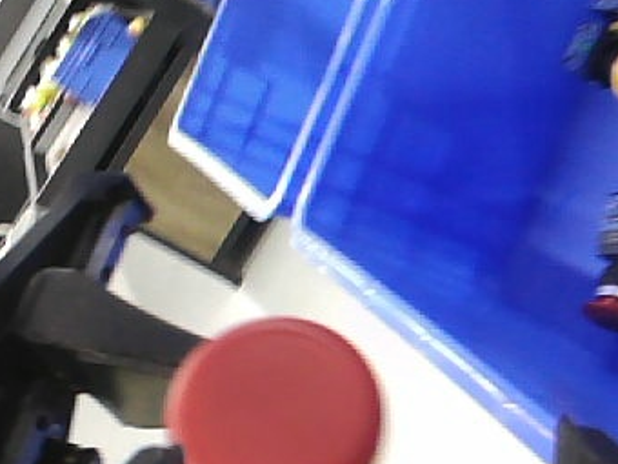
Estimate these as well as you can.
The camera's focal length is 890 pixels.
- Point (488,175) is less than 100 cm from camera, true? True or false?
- true
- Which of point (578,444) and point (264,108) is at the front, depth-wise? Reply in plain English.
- The closer one is point (578,444).
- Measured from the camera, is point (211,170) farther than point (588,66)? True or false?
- true
